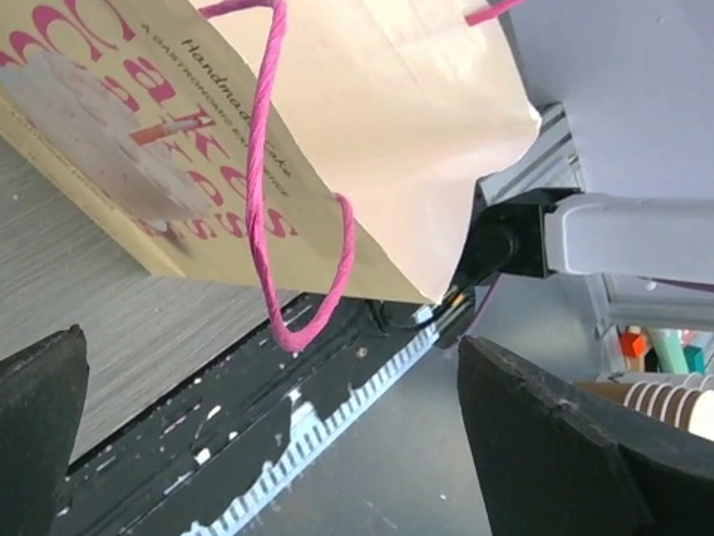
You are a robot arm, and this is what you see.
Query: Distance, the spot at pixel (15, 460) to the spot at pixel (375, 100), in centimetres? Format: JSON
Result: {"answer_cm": 24.5}
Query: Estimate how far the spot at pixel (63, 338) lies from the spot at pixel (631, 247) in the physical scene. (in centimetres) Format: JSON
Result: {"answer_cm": 45.0}
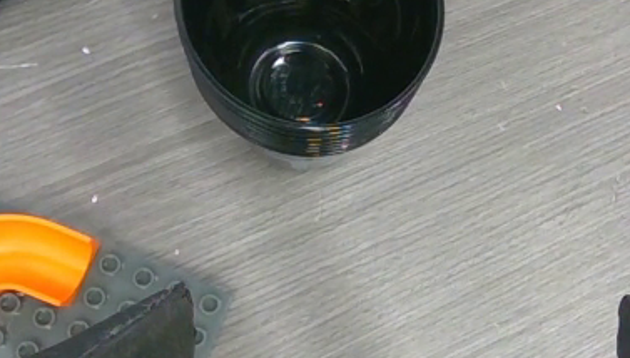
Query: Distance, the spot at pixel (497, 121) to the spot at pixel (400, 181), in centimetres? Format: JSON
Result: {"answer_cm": 6.2}
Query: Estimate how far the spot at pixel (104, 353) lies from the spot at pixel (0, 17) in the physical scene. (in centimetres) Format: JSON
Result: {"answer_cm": 30.4}
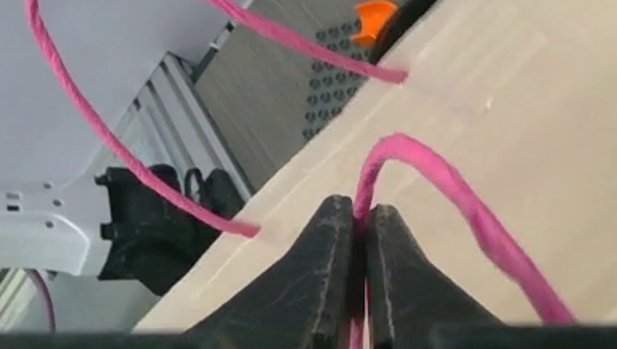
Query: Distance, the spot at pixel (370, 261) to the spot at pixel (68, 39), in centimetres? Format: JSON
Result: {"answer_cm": 75.2}
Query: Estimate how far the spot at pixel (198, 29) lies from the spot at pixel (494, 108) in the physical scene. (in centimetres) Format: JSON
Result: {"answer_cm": 67.8}
